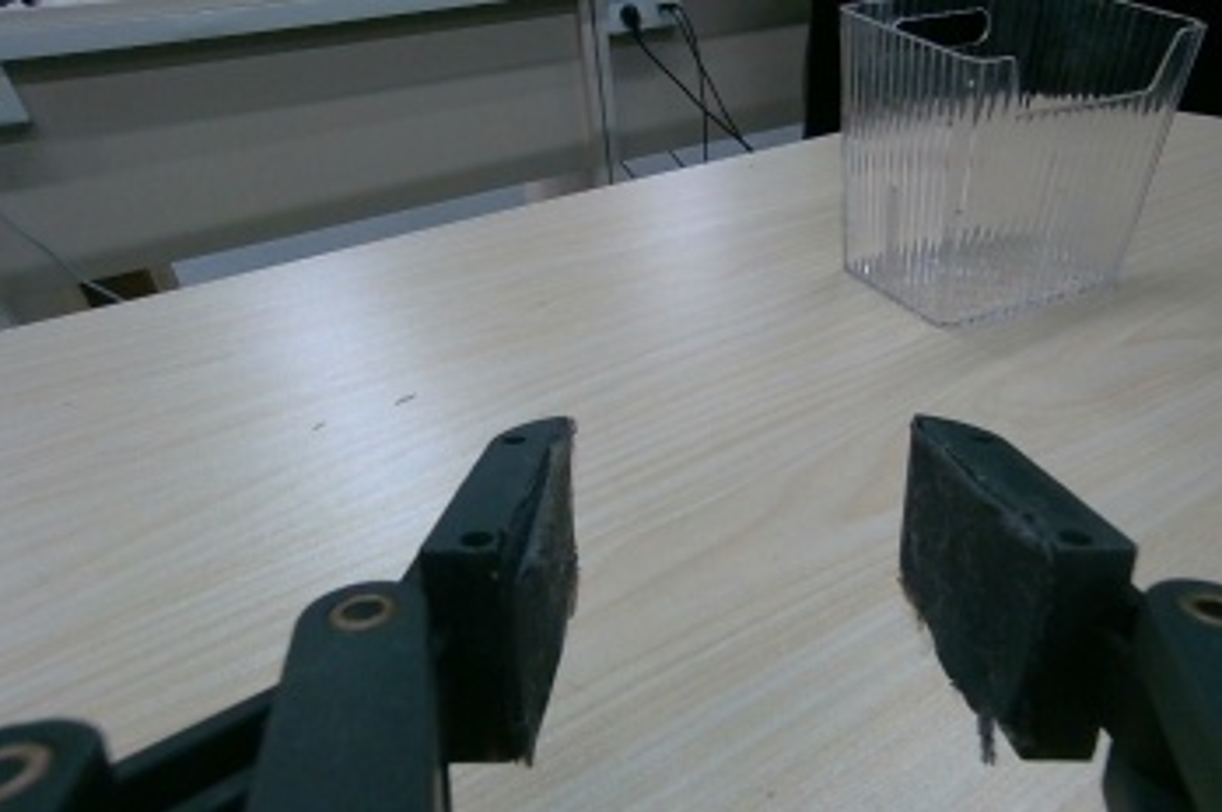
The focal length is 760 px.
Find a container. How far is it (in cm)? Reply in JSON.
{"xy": [1010, 96], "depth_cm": 26.3}
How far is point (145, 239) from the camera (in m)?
1.252
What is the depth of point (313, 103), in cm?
128.7
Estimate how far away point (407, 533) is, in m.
0.231
